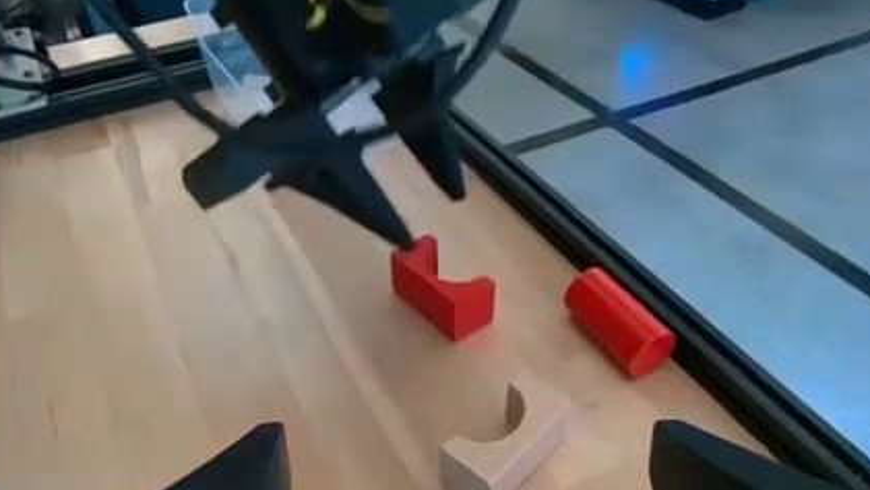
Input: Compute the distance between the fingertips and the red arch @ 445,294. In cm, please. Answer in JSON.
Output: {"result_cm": 26.5}
